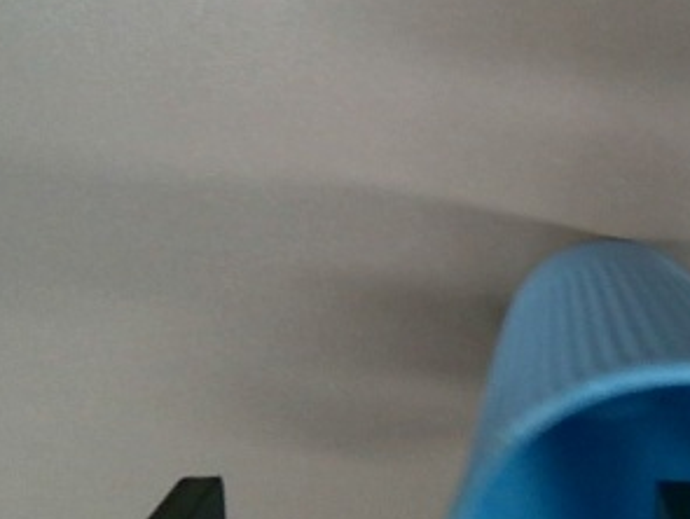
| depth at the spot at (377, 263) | 25.0 cm |
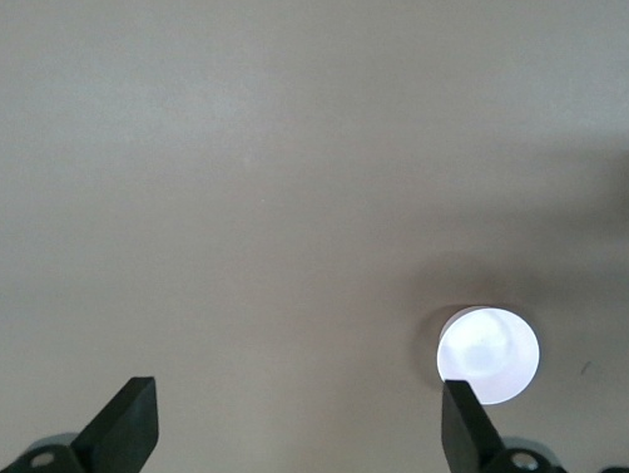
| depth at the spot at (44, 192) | 59.6 cm |
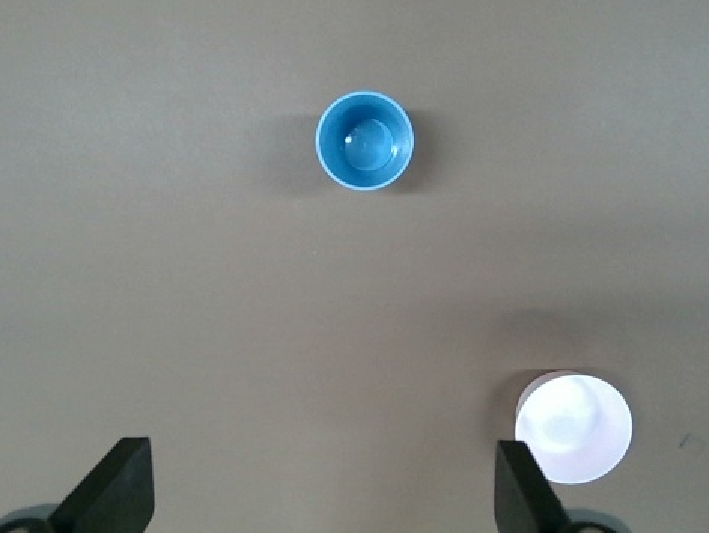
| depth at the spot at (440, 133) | 58.8 cm |
